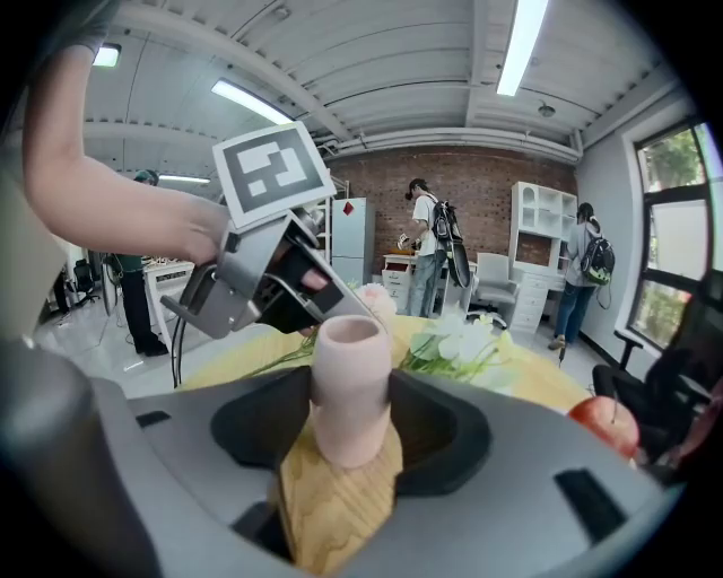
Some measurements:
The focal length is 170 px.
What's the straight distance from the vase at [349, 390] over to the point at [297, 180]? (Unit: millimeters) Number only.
134
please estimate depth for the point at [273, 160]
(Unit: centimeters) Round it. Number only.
9
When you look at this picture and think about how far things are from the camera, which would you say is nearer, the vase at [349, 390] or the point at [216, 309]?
vase at [349, 390]
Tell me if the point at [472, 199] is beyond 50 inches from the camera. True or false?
true
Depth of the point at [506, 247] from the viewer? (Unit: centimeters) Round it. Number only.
196
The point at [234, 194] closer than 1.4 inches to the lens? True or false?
false
